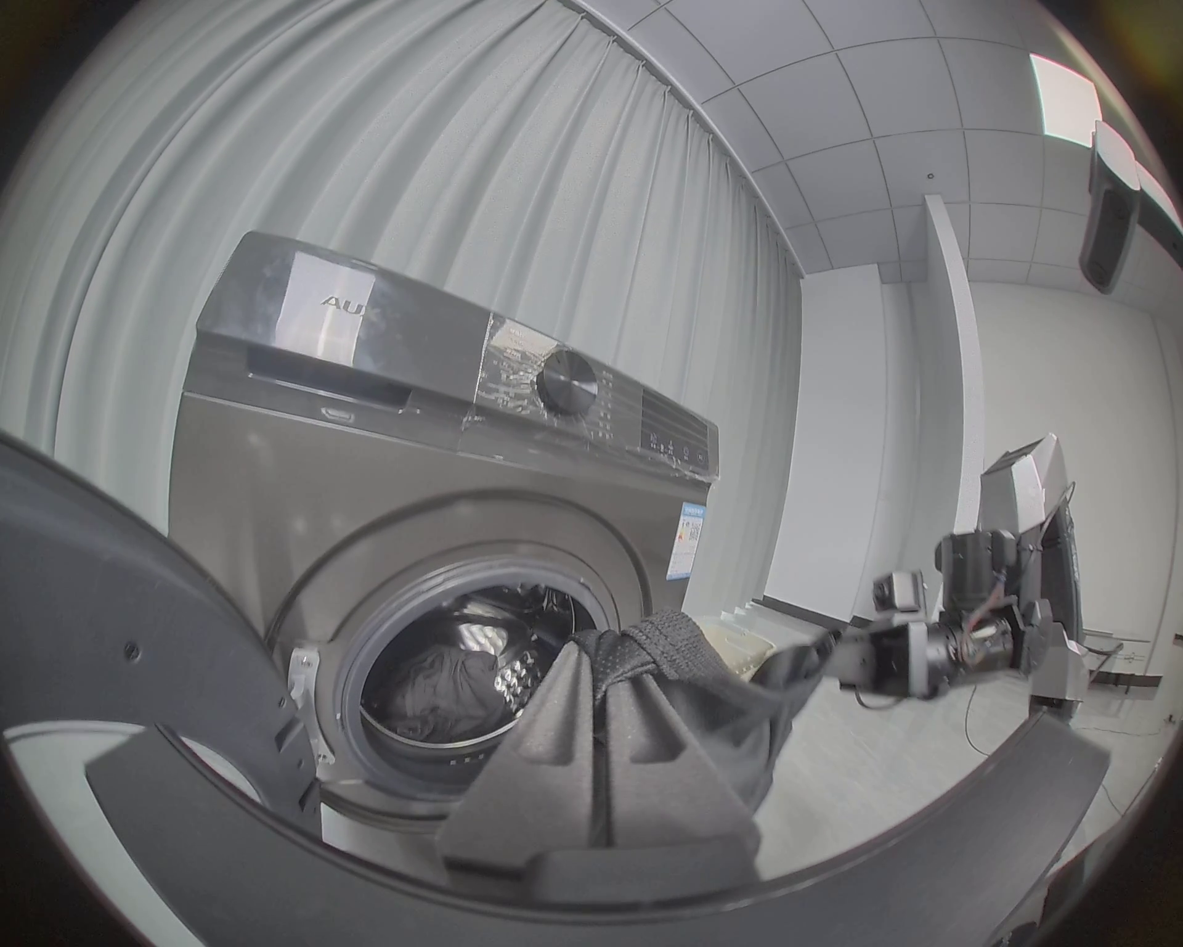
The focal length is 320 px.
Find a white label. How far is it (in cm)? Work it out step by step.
Location: (692, 514)
Edges: (678, 579), (695, 504)
Apparent size = sqrt((695 - 678)**2 + (579 - 504)**2) = 77 px
True size ~ 11.7 cm
Depth = focal length * true size / apparent size = 320 * 11.7 / 77 = 48.6 cm
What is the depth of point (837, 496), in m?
1.997
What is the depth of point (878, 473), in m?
1.826
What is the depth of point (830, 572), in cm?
192.4
